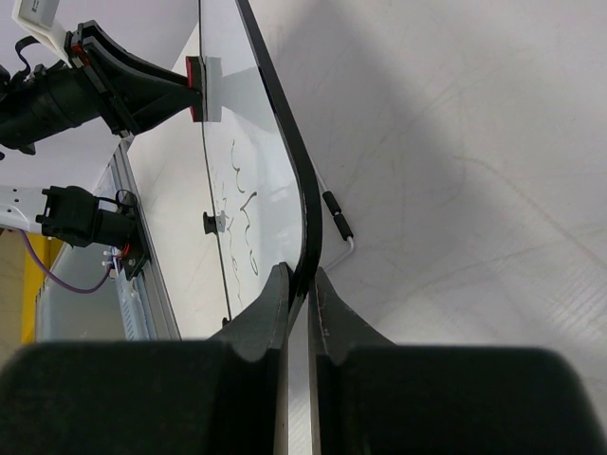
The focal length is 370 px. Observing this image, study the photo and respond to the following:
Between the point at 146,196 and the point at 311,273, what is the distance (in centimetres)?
66.0

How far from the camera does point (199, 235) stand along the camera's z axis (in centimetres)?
53.2

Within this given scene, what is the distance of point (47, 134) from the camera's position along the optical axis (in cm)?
38.7

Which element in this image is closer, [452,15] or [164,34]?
[452,15]

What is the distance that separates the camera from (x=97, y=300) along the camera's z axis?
2.465 feet

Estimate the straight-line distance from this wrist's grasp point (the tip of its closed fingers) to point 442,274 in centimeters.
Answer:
16.4

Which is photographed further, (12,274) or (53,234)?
(12,274)

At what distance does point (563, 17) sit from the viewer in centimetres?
25.7

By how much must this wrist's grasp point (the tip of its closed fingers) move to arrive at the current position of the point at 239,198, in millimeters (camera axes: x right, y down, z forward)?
(-42, -40, 98)

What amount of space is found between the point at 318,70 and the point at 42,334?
1.003m

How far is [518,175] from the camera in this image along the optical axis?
0.833 feet

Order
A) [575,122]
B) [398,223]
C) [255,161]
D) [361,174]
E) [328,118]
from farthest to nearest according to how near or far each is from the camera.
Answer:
[328,118] → [361,174] → [398,223] → [575,122] → [255,161]

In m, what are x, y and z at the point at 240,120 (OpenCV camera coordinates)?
(-0.037, -0.065, 0.214)

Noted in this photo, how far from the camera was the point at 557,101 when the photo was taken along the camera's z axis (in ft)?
0.813

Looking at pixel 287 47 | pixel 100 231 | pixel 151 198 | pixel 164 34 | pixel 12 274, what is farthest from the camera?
pixel 12 274

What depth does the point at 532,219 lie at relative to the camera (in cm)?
24.2

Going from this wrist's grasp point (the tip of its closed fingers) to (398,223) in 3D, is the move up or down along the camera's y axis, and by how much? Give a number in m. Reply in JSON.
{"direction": "up", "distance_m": 0.025}

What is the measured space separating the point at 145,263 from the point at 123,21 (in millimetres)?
498

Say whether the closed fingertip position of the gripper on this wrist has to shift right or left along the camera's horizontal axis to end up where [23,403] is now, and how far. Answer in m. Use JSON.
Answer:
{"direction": "left", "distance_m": 0.022}

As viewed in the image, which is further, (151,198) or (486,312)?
(151,198)

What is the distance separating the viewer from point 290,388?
34.8cm

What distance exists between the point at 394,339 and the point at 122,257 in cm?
55.2

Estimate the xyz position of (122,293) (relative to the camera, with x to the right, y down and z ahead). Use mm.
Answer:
(-327, 110, 662)

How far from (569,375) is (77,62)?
1.372 feet

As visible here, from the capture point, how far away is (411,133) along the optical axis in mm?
322

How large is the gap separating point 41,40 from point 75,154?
0.618 meters

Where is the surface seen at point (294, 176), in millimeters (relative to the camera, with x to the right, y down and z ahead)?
(-3, -19, 124)
